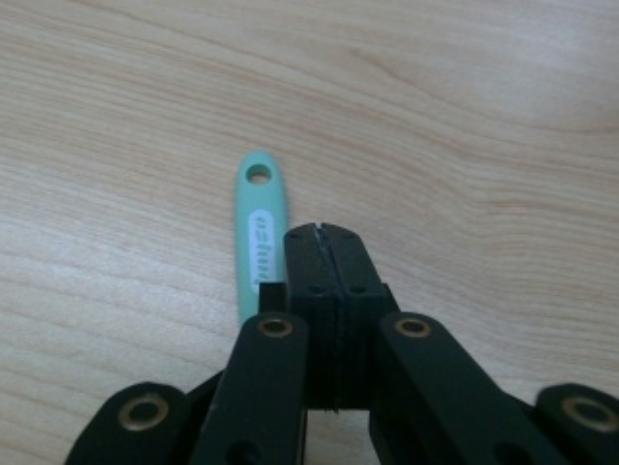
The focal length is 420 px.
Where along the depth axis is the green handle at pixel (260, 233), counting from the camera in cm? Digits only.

11.1

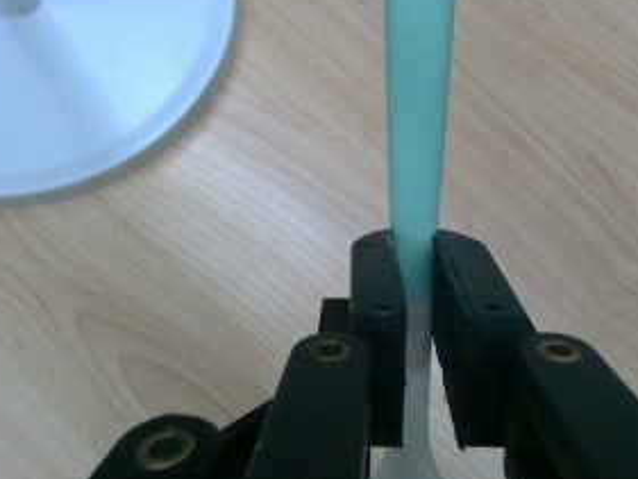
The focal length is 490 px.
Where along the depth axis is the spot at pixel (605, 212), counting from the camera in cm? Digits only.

23.7

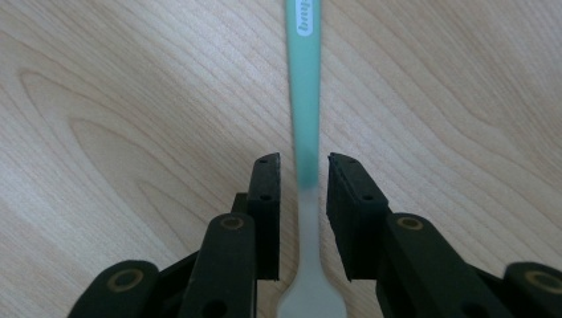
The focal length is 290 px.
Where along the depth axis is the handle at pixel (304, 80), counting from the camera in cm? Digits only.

12.4

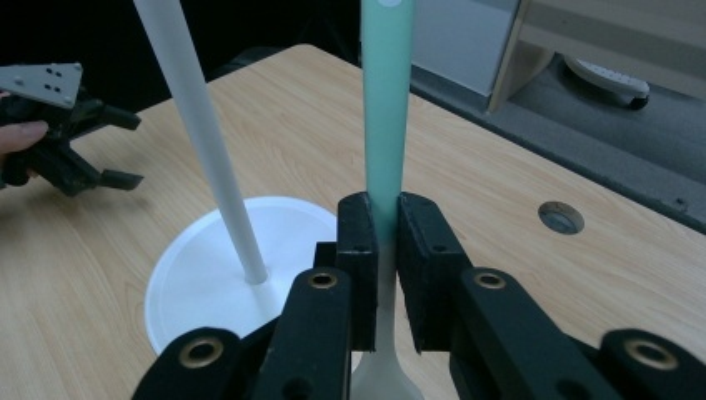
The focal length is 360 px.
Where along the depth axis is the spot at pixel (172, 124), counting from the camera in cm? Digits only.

52.7

